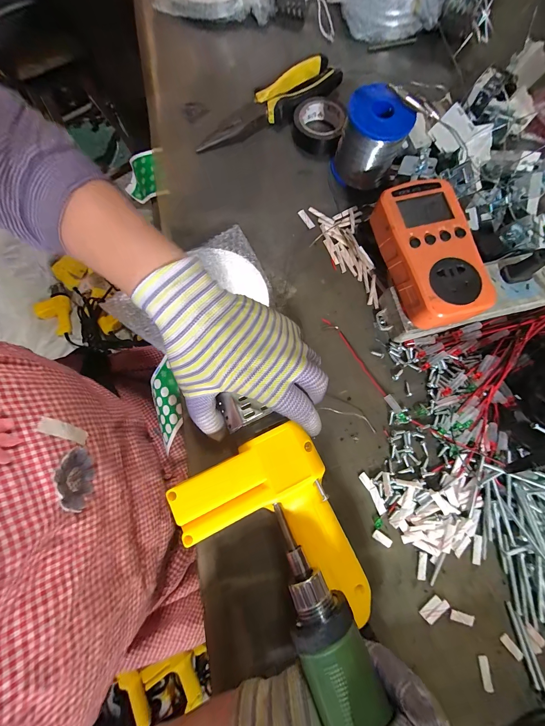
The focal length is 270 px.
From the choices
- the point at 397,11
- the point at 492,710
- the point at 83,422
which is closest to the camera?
the point at 83,422

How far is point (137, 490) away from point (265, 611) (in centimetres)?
14.8

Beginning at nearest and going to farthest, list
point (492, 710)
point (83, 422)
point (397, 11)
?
1. point (83, 422)
2. point (492, 710)
3. point (397, 11)

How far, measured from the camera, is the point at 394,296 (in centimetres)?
25.9

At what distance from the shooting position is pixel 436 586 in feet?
0.79

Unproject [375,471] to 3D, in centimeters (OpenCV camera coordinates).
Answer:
(9.7, 10.2, 25.8)

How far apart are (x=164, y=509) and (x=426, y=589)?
0.812ft

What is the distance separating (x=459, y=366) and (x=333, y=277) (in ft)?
0.51

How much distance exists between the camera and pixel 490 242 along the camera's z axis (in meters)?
0.29

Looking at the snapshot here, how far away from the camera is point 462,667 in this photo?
0.758 feet

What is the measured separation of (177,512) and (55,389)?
0.12 meters

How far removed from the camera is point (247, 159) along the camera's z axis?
32.6 cm

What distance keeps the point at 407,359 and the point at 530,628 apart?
249 mm

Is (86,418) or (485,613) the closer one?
(86,418)

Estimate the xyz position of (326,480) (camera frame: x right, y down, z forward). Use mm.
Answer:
(50, 108, 252)

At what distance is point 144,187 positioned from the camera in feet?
1.05

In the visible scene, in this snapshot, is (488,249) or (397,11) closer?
(488,249)

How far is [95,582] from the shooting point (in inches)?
6.76

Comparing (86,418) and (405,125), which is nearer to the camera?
(86,418)

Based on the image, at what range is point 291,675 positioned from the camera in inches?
7.17

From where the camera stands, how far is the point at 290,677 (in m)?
0.18

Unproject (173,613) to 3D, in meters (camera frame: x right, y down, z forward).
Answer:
(-0.115, 0.292, 0.317)

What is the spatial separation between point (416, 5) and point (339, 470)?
559 millimetres
